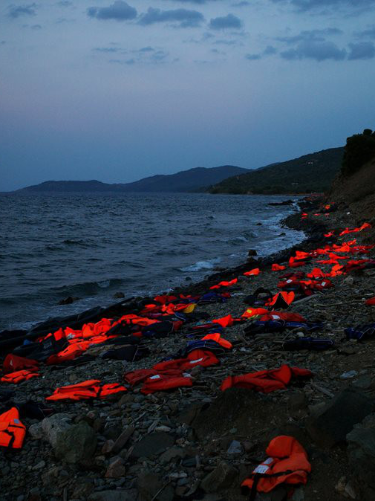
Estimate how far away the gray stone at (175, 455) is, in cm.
389.8
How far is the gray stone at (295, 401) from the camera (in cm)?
425.0
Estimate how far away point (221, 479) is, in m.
3.408
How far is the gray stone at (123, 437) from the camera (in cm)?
430.7
